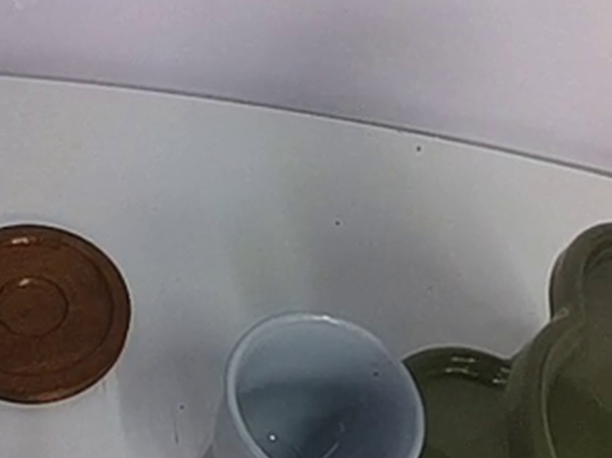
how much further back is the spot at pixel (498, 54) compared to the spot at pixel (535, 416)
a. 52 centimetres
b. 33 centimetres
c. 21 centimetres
b. 33 centimetres
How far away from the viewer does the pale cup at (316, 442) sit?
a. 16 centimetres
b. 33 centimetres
b. 33 centimetres
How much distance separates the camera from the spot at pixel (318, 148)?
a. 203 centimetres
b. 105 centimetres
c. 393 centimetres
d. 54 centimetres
d. 54 centimetres
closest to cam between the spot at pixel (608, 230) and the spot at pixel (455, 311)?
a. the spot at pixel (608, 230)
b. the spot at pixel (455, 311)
a. the spot at pixel (608, 230)
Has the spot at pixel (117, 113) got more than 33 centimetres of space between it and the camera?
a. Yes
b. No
a. Yes
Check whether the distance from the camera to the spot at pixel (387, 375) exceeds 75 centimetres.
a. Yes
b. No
b. No
